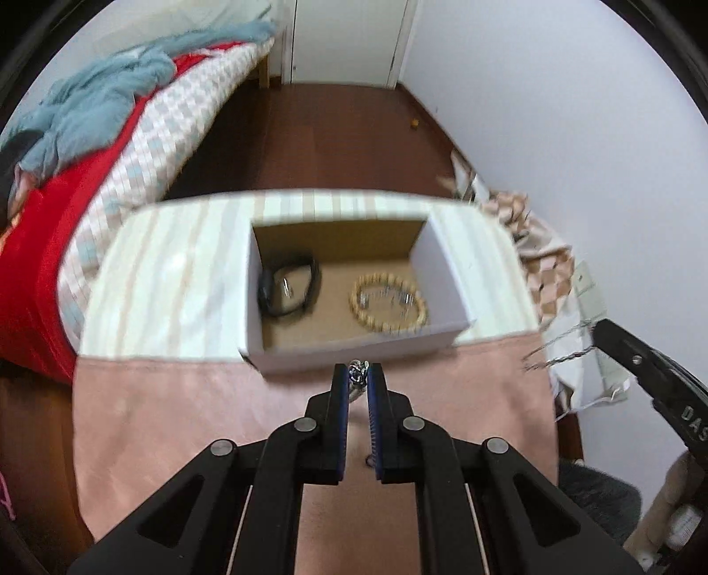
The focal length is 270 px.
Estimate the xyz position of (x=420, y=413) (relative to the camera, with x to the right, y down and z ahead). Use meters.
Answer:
(0.059, 0.105, 0.230)

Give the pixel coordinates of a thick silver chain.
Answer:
(357, 372)

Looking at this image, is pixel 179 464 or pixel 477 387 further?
pixel 477 387

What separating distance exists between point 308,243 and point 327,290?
51mm

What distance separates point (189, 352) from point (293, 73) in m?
2.245

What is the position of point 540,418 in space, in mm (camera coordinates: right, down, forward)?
(214, 138, 241)

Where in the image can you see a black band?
[290,288]

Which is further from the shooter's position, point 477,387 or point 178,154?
point 178,154

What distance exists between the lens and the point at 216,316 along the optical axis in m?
0.243

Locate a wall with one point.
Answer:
[575, 111]

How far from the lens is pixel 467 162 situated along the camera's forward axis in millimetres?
1157

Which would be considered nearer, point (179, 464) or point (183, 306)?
point (179, 464)

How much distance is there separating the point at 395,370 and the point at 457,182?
771mm

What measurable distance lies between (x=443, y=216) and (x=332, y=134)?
114.0 centimetres

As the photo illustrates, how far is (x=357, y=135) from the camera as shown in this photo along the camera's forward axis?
1228 millimetres

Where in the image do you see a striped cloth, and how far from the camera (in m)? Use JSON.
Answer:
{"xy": [177, 274], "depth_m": 0.255}

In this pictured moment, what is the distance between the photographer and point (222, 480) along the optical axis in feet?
0.169

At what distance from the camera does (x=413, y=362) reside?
25.4cm

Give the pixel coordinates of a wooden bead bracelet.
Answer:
[388,302]

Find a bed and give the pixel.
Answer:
(133, 146)

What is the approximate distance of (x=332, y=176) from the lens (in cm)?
102.6

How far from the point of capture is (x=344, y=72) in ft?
5.169

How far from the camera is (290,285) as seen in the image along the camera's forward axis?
0.885 ft
